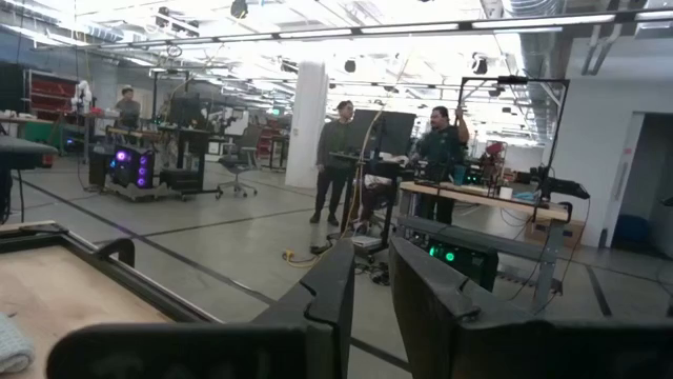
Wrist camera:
Looking through the wrist camera, do I go up or down to face the grey cloth seen at (22, 359) head-on?
down
fingertips to the grey cloth seen at (22, 359), forward component along the gripper's pointing direction only (cm)? Write numbers in words.
sixteen centimetres
Must the jaws be moved left so they line up with the grey cloth seen at (22, 359)?
yes
